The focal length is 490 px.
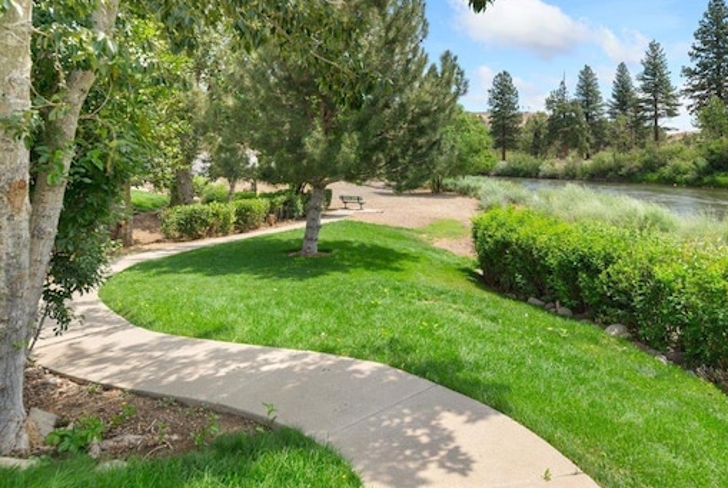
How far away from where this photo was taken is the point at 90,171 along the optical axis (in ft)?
11.0

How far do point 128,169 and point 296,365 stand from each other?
200 centimetres

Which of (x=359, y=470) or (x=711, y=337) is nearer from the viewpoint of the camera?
(x=359, y=470)

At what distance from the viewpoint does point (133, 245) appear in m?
13.3

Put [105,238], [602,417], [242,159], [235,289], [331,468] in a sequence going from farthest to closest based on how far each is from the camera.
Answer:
1. [242,159]
2. [235,289]
3. [105,238]
4. [602,417]
5. [331,468]

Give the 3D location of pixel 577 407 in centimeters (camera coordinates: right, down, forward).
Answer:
(149, 113, 335)

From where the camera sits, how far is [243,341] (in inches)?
191

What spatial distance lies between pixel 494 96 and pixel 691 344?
224ft

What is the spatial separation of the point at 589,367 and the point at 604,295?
2.11 meters

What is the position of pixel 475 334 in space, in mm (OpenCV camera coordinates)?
(1125, 902, 4863)

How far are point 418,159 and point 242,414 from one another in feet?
24.5

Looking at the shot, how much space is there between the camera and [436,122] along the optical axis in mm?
9842

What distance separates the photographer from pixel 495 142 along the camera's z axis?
224 feet

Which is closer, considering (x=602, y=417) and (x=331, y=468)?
(x=331, y=468)

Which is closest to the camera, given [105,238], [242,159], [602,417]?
[602,417]

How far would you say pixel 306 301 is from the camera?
6224 millimetres

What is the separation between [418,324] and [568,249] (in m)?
2.70

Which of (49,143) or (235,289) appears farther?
(235,289)

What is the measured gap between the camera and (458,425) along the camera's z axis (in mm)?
3101

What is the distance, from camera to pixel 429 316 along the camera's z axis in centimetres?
533

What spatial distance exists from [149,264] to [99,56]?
8.37 m

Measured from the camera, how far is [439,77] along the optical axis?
9.91 m

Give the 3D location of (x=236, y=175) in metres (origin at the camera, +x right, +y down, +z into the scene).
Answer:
(-2.86, -1.56, 11.12)
